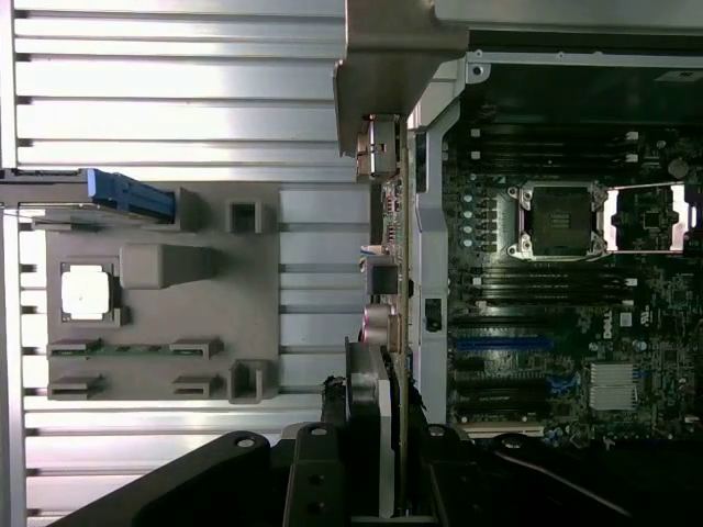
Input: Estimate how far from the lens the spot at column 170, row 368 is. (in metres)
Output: 0.409 metres
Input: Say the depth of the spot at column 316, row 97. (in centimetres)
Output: 41.2 centimetres
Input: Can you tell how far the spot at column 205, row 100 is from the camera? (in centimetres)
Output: 41.1 centimetres
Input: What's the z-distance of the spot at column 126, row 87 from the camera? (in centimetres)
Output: 40.8 centimetres
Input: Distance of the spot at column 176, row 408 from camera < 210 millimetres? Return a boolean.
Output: false
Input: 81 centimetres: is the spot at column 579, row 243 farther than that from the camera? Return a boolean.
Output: false
